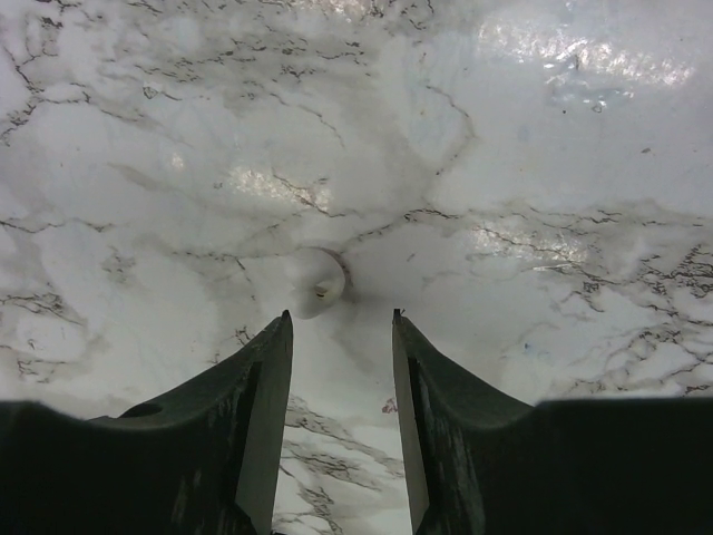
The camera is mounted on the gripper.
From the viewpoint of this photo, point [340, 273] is 7 inches away.
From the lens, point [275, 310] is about 7 inches away.
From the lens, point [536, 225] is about 6 inches away.
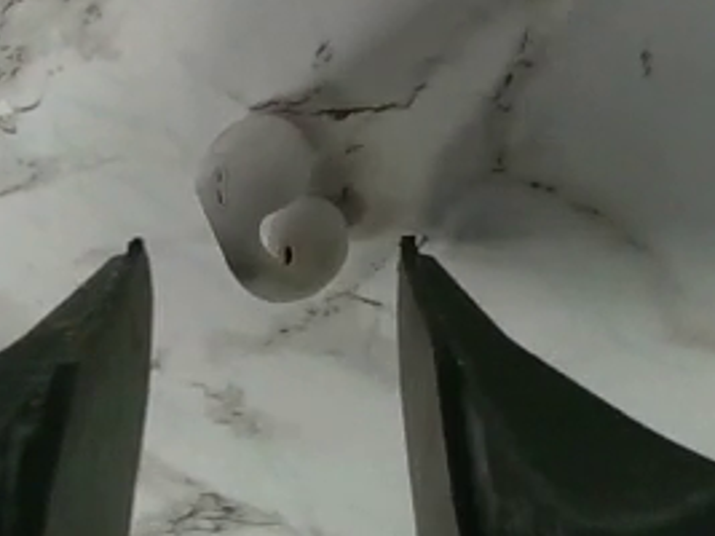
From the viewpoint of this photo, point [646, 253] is 6 inches away.
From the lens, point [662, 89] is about 5 inches away.
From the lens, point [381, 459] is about 8 inches away.
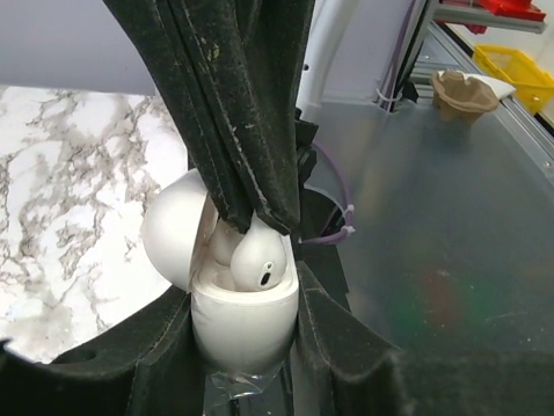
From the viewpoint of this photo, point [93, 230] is 18 inches away.
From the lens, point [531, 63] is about 100 inches away.
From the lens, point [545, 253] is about 22 inches away.
